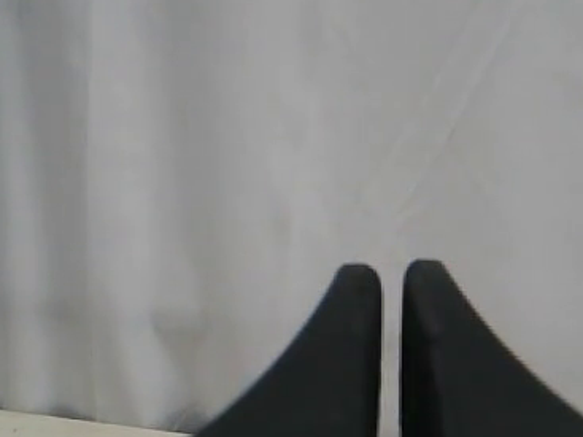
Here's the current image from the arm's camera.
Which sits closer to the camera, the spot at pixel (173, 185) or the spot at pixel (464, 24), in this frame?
The spot at pixel (464, 24).
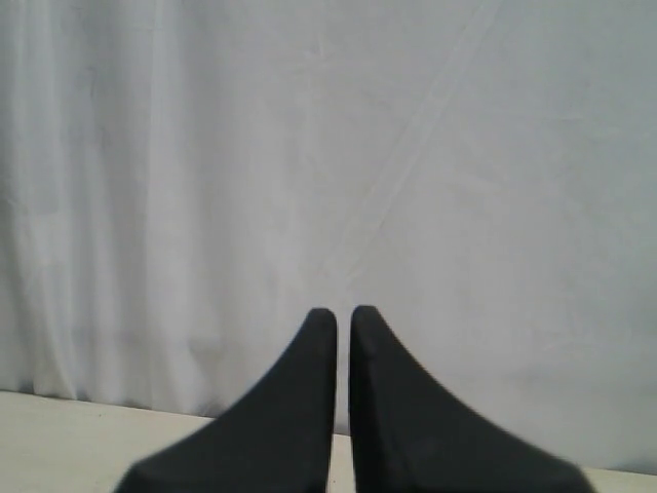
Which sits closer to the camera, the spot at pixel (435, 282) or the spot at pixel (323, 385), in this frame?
The spot at pixel (323, 385).
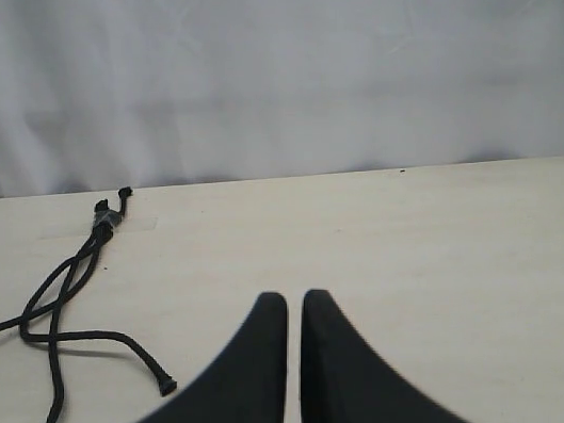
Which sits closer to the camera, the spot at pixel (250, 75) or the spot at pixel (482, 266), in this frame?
The spot at pixel (482, 266).
